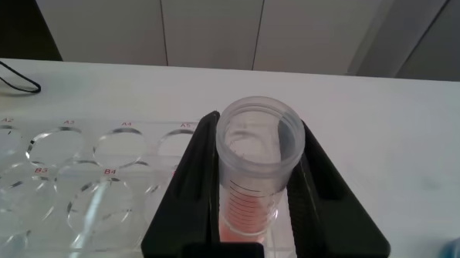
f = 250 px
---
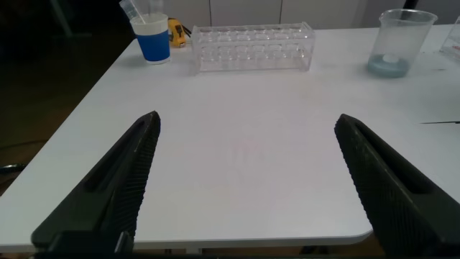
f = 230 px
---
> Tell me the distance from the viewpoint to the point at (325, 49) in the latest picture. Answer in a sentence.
The point at (325, 49) in the latest picture sits about 55.0cm away.
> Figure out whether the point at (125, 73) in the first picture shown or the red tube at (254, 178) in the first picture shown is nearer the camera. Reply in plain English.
Should be the red tube at (254, 178) in the first picture shown.
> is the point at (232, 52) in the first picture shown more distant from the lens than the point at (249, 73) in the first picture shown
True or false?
true
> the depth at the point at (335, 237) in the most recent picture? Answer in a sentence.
That's 22.0cm.
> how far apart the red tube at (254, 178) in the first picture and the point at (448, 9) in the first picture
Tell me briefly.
~156.9cm
